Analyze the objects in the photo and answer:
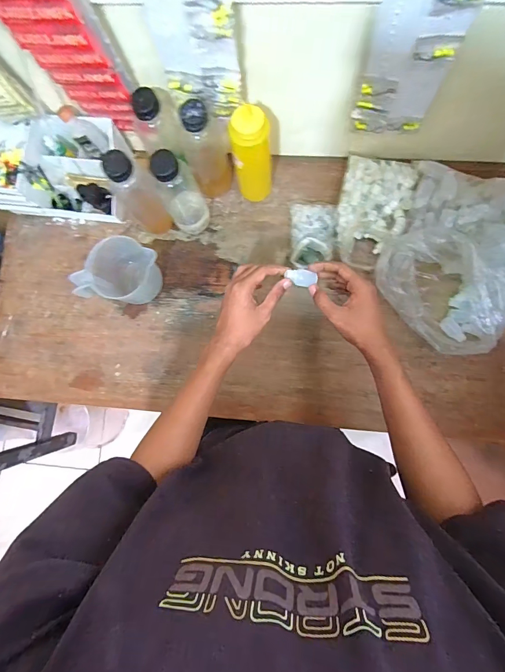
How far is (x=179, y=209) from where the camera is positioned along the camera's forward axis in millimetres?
625

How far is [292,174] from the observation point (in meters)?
0.670

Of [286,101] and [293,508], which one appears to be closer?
[293,508]

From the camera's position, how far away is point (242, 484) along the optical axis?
337 mm

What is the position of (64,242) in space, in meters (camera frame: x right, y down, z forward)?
(-0.354, -0.176, 0.677)

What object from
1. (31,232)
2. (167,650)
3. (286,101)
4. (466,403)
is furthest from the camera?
(31,232)

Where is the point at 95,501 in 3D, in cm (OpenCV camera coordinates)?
(-13.7, 14.5, 31.3)

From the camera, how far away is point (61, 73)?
48.8 cm

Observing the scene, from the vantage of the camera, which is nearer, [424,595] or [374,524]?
[424,595]

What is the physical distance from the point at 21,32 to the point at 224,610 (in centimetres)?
61.2

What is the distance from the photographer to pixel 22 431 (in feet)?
4.645

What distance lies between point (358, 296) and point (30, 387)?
59.4 centimetres

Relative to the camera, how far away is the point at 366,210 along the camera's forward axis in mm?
635

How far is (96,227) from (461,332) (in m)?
0.690

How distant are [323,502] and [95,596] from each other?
17.6cm

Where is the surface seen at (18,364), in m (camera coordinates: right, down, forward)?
(-0.432, 0.053, 0.664)

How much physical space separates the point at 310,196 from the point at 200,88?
26.4 cm

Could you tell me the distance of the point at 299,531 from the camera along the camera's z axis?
0.270 metres

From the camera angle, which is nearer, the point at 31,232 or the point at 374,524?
the point at 374,524

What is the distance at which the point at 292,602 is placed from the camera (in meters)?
0.216

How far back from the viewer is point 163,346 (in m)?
0.643

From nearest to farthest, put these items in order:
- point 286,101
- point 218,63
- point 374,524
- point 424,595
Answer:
point 424,595 → point 374,524 → point 218,63 → point 286,101

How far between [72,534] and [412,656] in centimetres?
23.2
